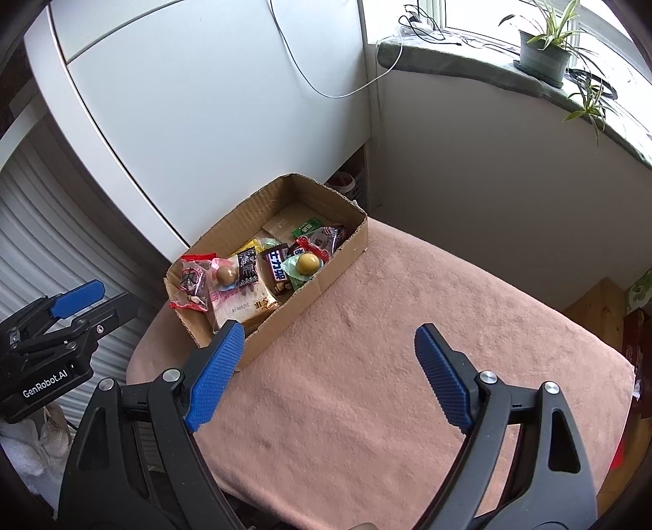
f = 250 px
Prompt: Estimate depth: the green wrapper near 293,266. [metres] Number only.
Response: 0.315

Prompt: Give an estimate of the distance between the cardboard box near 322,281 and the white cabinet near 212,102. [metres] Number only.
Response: 0.307

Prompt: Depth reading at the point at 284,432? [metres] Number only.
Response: 0.235

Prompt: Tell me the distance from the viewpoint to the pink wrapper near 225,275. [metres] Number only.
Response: 0.298

